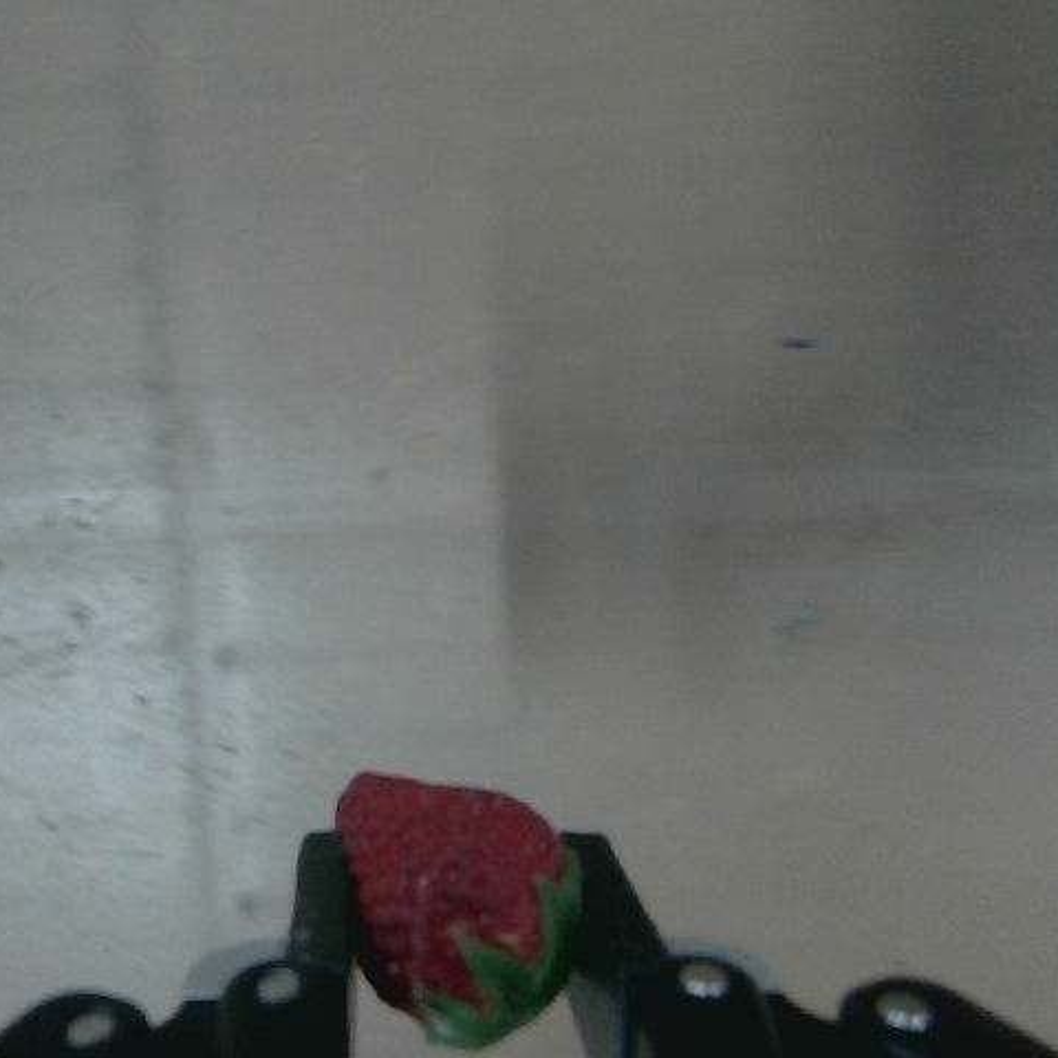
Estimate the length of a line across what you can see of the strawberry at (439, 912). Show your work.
Real size ≈ 2.8 cm
Endpoints: (357, 901), (571, 932)
Apparent size = √((571 − 357)² + (932 − 901)²) = 216 px
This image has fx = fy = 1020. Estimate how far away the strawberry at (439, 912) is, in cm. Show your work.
Depth = focal length × real size / apparent size = 1020 × 2.8 / 216 = 13.2 cm
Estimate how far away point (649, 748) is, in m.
0.229
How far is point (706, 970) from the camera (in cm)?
11.3
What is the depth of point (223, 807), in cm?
23.4
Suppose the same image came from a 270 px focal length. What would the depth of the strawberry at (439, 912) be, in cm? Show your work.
Depth = focal length × real size / apparent size = 270 × 2.8 / 216 = 3.5 cm
